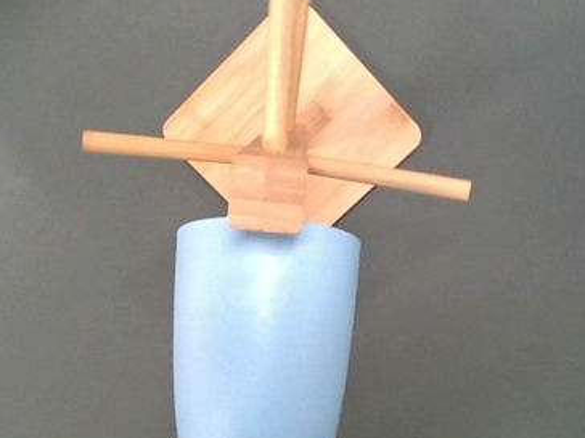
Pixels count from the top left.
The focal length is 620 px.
In terms of depth, which comes first from the camera: the rack at pixel x=283, y=113 or the point at x=507, y=124?
Answer:
rack at pixel x=283, y=113
What's the distance from my viewpoint to the cup at pixel x=262, y=361? Answer in centimetres. Number only.
Answer:
22.0
Does the point at x=7, y=64 lie beyond 22 centimetres of the camera? (Y/N)
Answer:
Y
how far away is the rack at pixel x=283, y=113 from the cup at pixel x=262, y=361
Answer in centimetres. Number only.
Answer:
8.9
Tell me the distance from the viewpoint to the point at x=542, y=323. Answer in centimetres. Number only.
Answer:
56.9
Check which of the point at x=254, y=238 and the point at x=142, y=371 is farther from the camera.
Answer:
point at x=142, y=371
i need the depth for the point at x=161, y=348
Answer in centimetres. Number only.
Answer:
57.7
The point at x=545, y=228: less than 100 centimetres from camera? (Y/N)
Answer:
Y
